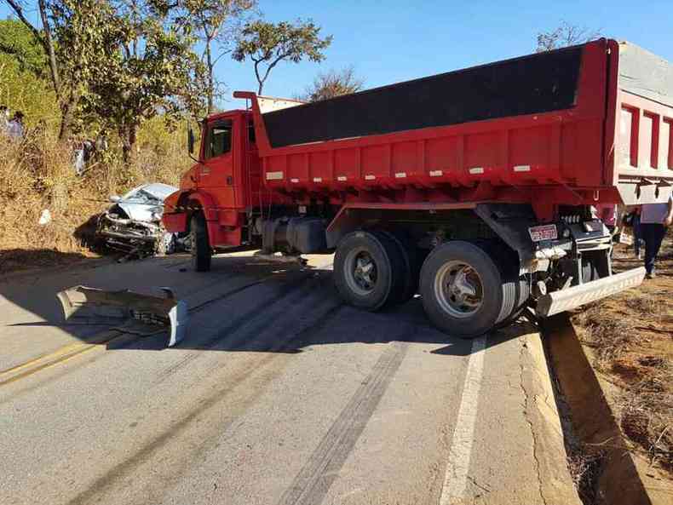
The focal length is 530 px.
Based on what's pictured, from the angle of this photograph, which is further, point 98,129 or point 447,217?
point 98,129

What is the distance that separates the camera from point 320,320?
21.6 ft

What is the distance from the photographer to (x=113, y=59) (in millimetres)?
14430

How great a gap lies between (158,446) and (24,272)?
333 inches

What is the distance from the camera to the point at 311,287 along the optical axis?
8594 millimetres

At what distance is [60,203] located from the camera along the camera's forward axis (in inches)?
512

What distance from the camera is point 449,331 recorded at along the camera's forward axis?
19.4 feet

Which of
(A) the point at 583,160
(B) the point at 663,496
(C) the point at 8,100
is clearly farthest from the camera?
(C) the point at 8,100

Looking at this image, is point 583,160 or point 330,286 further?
point 330,286

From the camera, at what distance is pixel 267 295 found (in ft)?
26.1

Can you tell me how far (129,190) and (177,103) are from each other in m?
3.17

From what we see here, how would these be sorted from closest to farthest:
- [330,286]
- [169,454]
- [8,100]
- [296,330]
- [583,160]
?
[169,454] < [583,160] < [296,330] < [330,286] < [8,100]

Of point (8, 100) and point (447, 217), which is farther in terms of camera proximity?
point (8, 100)

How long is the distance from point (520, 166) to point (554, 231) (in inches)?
32.4

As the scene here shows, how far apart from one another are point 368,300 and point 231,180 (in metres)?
3.94

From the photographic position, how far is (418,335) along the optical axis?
234 inches

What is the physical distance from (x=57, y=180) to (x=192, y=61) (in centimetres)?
562

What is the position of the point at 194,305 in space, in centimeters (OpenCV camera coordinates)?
(-198, 74, 741)

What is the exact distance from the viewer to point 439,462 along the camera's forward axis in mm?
3236

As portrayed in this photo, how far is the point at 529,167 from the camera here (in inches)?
206

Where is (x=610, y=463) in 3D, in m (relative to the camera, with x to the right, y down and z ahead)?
(1.69, 1.31, 3.28)

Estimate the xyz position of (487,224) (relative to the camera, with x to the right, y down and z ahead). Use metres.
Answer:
(1.61, -0.30, 5.65)

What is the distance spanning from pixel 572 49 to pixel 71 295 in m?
6.14
